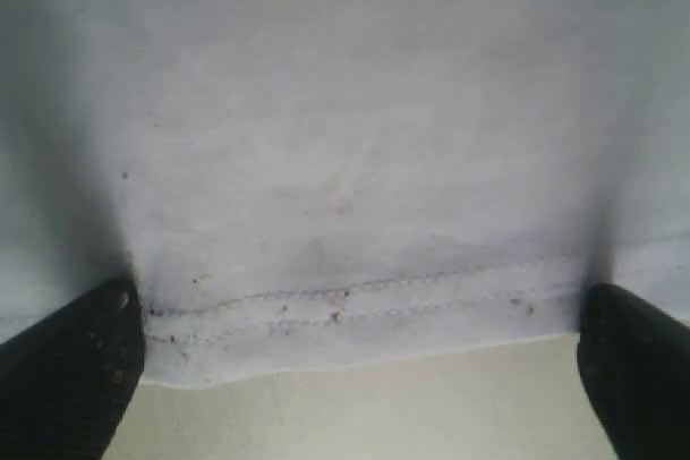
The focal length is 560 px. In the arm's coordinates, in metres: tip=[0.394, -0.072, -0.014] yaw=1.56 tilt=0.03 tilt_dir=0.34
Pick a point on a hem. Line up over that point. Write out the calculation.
Hem: pixel (341, 309)
Spot straight below the gripper: (358, 318)
Error right in the picture ≈ -0.004 m
Error up in the picture ≈ 0.001 m
Picture right, in the arm's axes = (cos(yaw), sin(yaw)) = (cos(1.56), sin(1.56)) = (0.011, 1.000)
Picture up, in the arm's axes = (-sin(yaw), cos(yaw)) = (-1.000, 0.011)
Move = error right · picture right + error up · picture up = -0.004 · (0.011, 1.000) + 0.001 · (-1.000, 0.011) = (-0.001, -0.004) m
Goal = tip + move = (0.394, -0.072) + (-0.001, -0.004) = (0.393, -0.076) m
Distance to move = √((-0.001)² + (-0.004)²) = 0.004 m
Already lined up (within 0.02 m)? 0.004 < 0.02, so yes
